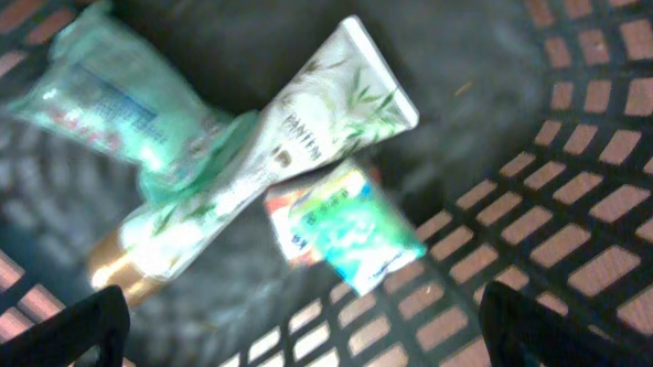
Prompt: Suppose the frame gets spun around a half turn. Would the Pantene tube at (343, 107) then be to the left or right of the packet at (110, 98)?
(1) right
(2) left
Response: (2)

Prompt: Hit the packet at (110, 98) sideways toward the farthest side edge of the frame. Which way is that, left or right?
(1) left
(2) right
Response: (2)

